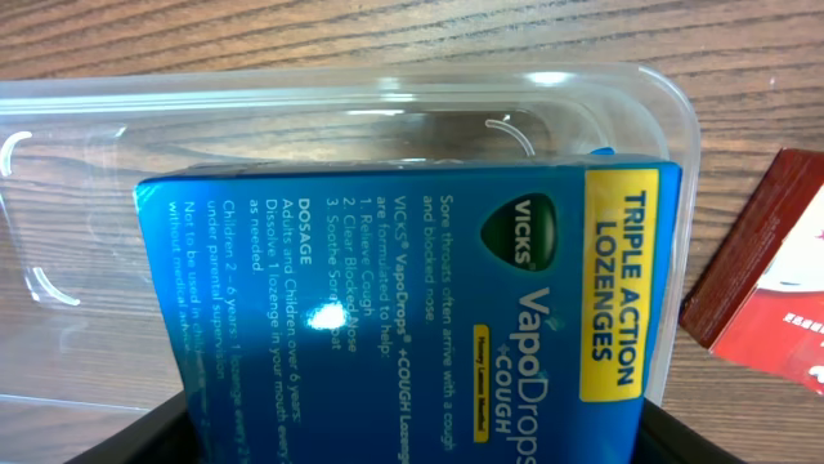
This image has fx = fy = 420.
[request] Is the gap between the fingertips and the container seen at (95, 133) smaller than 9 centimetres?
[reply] No.
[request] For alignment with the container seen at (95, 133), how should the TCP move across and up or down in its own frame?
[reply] Left 16.2 centimetres, up 2.8 centimetres.
